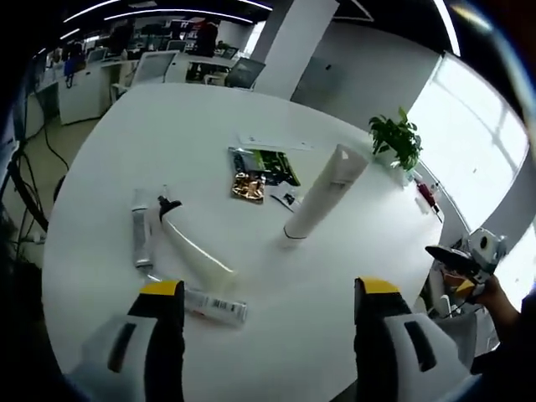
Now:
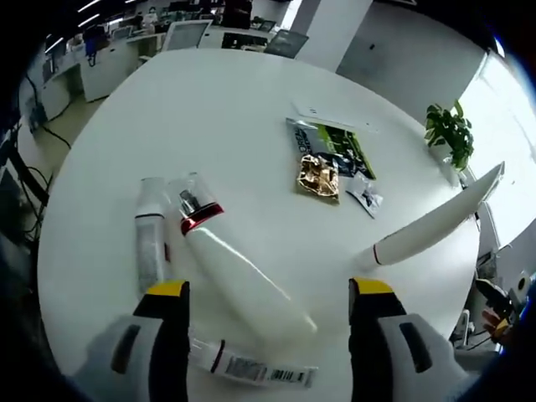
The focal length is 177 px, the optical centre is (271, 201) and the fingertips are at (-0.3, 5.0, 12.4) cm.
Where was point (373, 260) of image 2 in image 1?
[285, 236]
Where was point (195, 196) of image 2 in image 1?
[167, 197]
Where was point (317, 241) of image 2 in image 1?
[246, 226]
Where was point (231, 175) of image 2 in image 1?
[188, 187]
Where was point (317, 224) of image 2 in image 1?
[246, 216]
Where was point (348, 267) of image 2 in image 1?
[271, 244]
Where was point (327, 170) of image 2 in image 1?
[255, 182]
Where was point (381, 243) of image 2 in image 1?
[288, 223]
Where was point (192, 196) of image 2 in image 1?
[164, 199]
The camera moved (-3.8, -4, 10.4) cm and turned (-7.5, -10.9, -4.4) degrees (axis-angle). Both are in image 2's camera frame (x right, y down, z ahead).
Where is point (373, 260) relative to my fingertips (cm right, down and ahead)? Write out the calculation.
Match in image 1: (285, 236)
Lens distortion: too large to triangulate
Depth ≈ 15.5 cm
Right of the camera ≈ 10.6 cm
Down from the camera ≈ 6.3 cm
From the fingertips = (right, down, depth) - fingertips = (10.6, 6.3, 15.5) - (-0.3, 5.0, 12.4) = (10.9, 1.3, 3.1) cm
Between the fingers? no
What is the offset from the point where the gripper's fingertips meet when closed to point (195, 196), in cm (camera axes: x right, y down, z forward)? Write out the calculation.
Match in image 1: (167, 197)
Lens distortion: too large to triangulate
Depth ≈ 13.5 cm
Right of the camera ≈ -6.2 cm
Down from the camera ≈ -0.4 cm
From the fingertips = (right, down, depth) - fingertips = (-6.2, -0.4, 13.5) - (-0.3, 5.0, 12.4) = (-5.9, -5.4, 1.1) cm
Between the fingers? no
